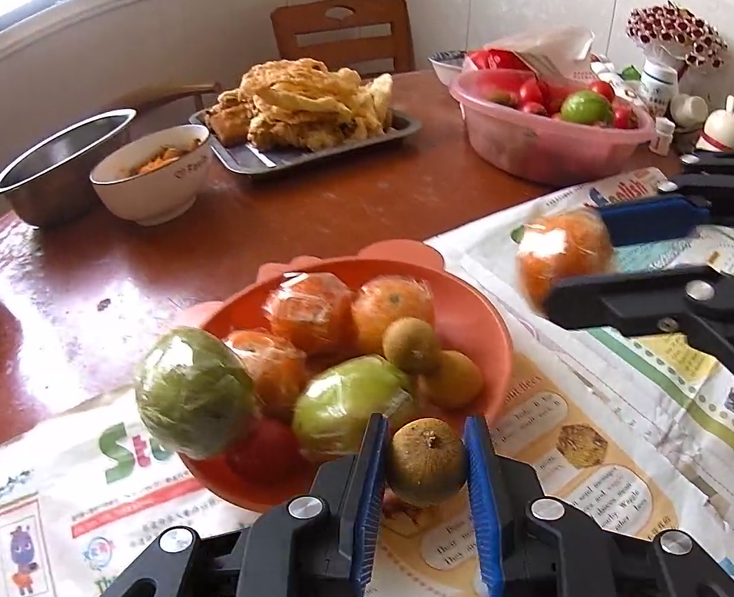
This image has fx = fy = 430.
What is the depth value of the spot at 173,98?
It's about 97.8 cm away.
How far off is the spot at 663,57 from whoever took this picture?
I'd say 51.2 cm.
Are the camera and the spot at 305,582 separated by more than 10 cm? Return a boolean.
False
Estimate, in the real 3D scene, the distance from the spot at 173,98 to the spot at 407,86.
roughly 71.9 cm
